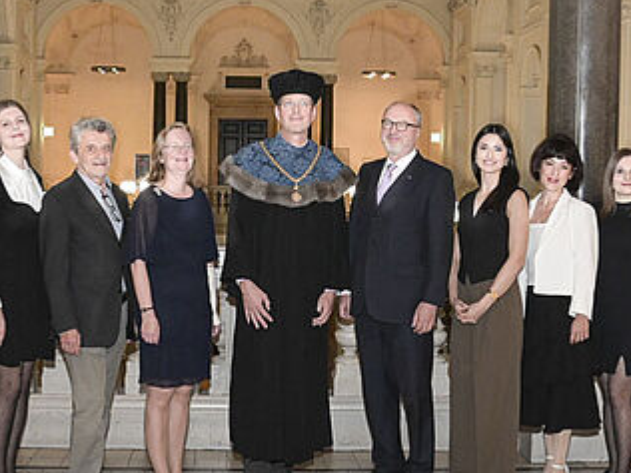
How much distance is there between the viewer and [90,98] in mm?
29470

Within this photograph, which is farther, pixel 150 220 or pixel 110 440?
pixel 110 440

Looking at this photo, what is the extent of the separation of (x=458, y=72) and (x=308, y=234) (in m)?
21.9

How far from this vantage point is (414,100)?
3112 centimetres

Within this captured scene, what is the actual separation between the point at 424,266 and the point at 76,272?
1.84 metres

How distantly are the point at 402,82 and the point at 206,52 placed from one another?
19.3 ft

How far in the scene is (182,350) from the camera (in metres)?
5.23

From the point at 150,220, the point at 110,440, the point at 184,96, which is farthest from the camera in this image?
the point at 184,96

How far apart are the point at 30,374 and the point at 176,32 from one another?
21674 mm

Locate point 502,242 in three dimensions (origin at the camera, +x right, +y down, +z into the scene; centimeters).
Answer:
(98, 3, 546)

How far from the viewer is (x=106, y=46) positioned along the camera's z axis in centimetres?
2931

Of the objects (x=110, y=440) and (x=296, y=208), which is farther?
(x=110, y=440)

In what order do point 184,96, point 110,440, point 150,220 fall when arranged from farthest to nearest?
1. point 184,96
2. point 110,440
3. point 150,220

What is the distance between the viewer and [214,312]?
5609mm

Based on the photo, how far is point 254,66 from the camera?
29.9m

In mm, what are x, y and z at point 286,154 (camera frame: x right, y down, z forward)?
(-155, -430, 5350)

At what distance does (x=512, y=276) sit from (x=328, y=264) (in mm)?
956

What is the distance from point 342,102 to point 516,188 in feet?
82.6

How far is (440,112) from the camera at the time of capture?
2927 cm

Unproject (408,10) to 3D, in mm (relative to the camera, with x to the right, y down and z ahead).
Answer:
(2415, -5929, 27013)

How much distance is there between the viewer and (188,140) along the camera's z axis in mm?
5211

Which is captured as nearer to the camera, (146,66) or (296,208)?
(296,208)

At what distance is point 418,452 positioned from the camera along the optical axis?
5671 mm
